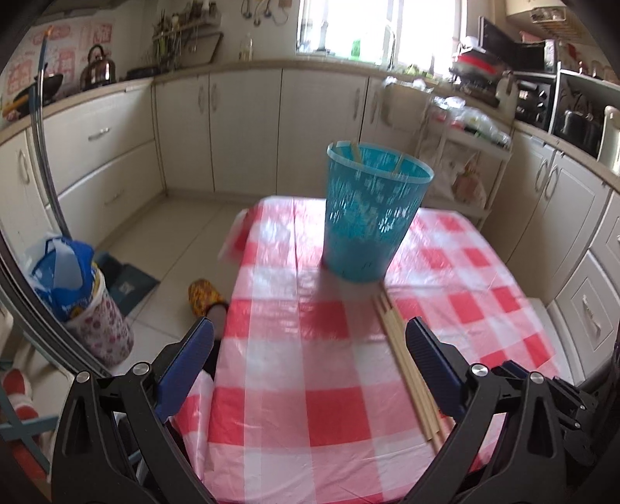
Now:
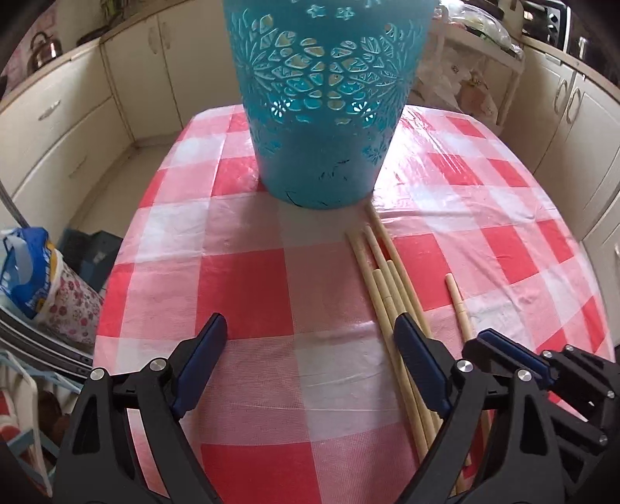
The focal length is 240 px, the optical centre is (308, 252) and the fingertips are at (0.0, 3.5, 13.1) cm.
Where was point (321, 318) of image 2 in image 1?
[362, 333]
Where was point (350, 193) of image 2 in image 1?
[374, 275]
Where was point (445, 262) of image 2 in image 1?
[422, 312]
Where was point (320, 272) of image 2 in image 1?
[359, 313]
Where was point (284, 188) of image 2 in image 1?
[342, 270]
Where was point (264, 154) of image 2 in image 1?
[332, 250]
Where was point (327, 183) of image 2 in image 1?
[364, 270]
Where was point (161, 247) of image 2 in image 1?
[269, 292]
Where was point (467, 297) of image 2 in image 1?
[434, 329]
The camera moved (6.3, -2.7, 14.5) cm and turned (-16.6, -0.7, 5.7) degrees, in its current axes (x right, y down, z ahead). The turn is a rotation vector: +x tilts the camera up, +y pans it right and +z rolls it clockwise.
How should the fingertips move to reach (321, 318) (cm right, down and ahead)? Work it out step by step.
In image 1: (362, 333)
Lens distortion: too large to triangulate
Depth ≈ 12.6 cm
Right of the camera = (x − centre x) × depth / focal length = (321 − 308) × 12.6 / 240 = 0.7 cm
Down from the camera = (y − centre y) × depth / focal length = (318 − 252) × 12.6 / 240 = 3.5 cm
Offset = (right, down, depth) − fingertips = (0.7, 3.5, 12.6) − (0.0, 3.5, 13.1) = (0.7, 0.0, -0.5) cm
Between the fingers? yes
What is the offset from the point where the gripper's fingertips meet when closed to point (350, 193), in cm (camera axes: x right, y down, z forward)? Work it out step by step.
In image 1: (374, 275)
Lens distortion: too large to triangulate
Depth ≈ 16.4 cm
Right of the camera ≈ 3.0 cm
Down from the camera ≈ -4.2 cm
Offset = (right, down, depth) − fingertips = (3.0, -4.2, 16.4) − (0.0, 3.5, 13.1) = (3.0, -7.7, 3.3) cm
Between the fingers? no
